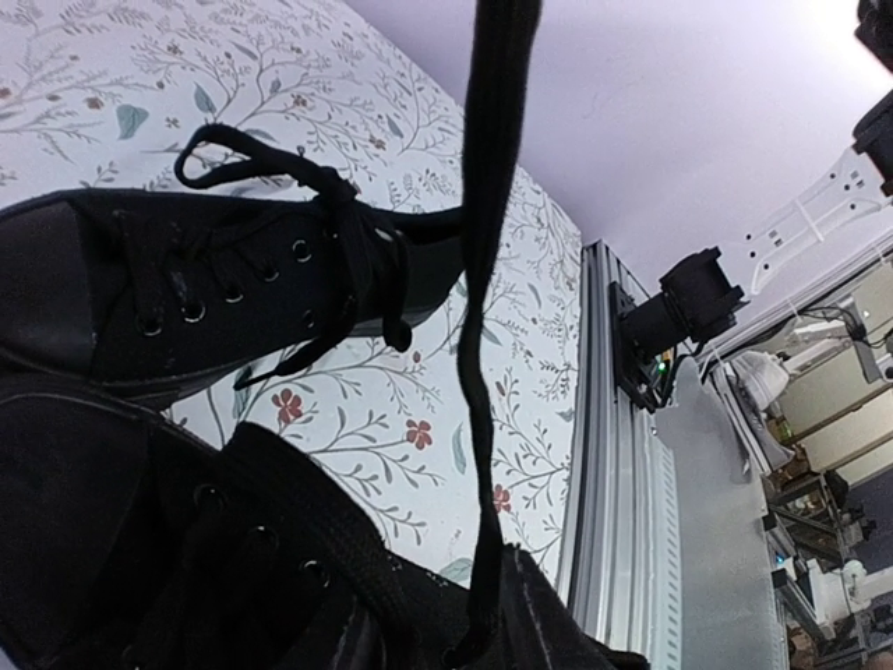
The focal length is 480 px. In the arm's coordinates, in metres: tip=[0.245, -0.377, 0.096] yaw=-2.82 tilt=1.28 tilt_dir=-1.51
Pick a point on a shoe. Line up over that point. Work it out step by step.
Shoe: at (137, 293)
Spot straight below the gripper: (273, 601)
Error right in the picture ≈ -0.083 m
Error up in the picture ≈ 0.068 m
Picture right, in the arm's axes = (cos(yaw), sin(yaw)) = (cos(-2.82), sin(-2.82)) = (-0.949, -0.316)
Picture up, in the arm's axes = (-sin(yaw), cos(yaw)) = (0.316, -0.949)
Move = error right · picture right + error up · picture up = -0.083 · (-0.949, -0.316) + 0.068 · (0.316, -0.949) = (0.100, -0.038) m
Target = tip + move = (0.245, -0.377) + (0.100, -0.038) = (0.345, -0.415) m
Distance to move = √(0.100² + (-0.038)²) = 0.107 m
Already lined up (within 0.02 m)? 0.107 ≥ 0.02, so no
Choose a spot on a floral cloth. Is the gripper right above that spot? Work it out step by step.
Floral cloth: at (109, 83)
Spot straight below the gripper: (273, 601)
Error right in the picture ≈ -0.178 m
Error up in the picture ≈ 0.218 m
Picture right, in the arm's axes = (cos(yaw), sin(yaw)) = (cos(-2.82), sin(-2.82)) = (-0.949, -0.316)
Picture up, in the arm's axes = (-sin(yaw), cos(yaw)) = (0.316, -0.949)
Move = error right · picture right + error up · picture up = -0.178 · (-0.949, -0.316) + 0.218 · (0.316, -0.949) = (0.238, -0.151) m
Target = tip + move = (0.245, -0.377) + (0.238, -0.151) = (0.483, -0.528) m
Distance to move = √(0.238² + (-0.151)²) = 0.282 m
Lined up (within 0.02 m)? 0.282 ≥ 0.02, so no
